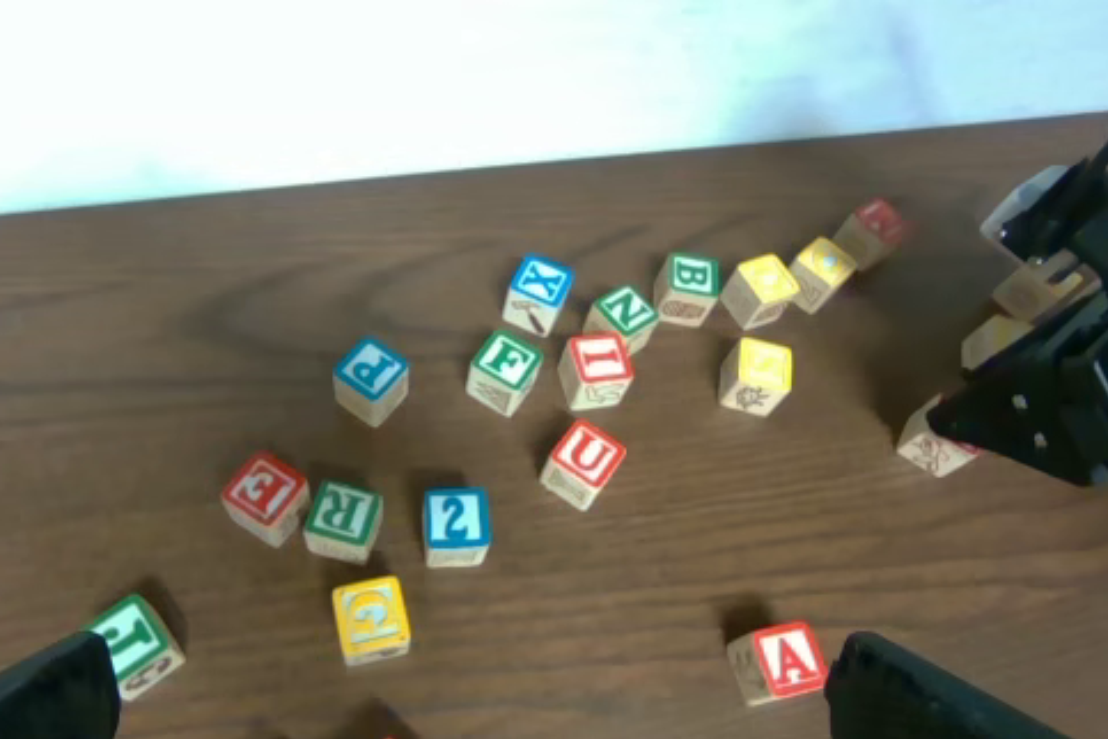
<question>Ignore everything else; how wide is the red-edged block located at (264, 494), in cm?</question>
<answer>roughly 3.8 cm</answer>
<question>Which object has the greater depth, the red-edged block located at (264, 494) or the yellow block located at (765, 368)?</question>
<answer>The farther one is the yellow block.</answer>
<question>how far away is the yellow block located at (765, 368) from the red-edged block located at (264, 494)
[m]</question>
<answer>That's roughly 0.275 m.</answer>
